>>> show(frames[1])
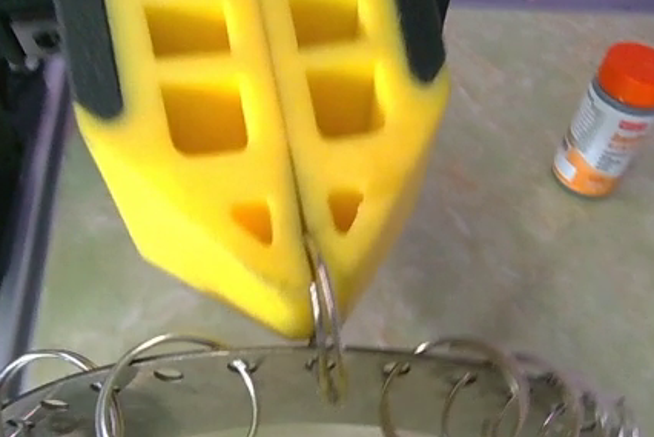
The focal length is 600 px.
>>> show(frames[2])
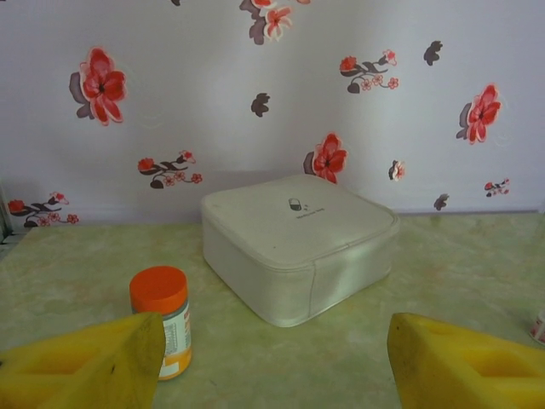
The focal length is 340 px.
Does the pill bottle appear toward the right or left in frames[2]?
left
